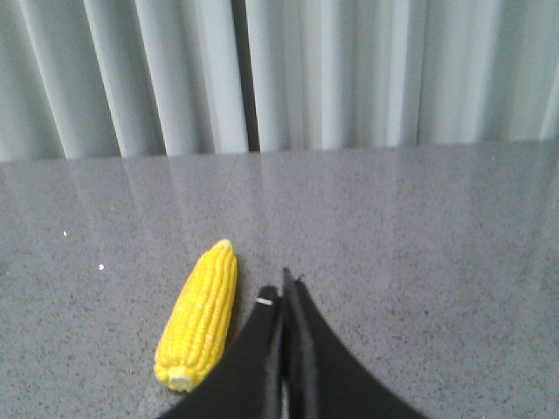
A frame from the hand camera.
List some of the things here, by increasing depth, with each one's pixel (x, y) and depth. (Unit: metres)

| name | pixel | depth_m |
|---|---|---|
| yellow corn cob | [192, 340] | 0.329 |
| white curtain | [79, 78] | 0.761 |

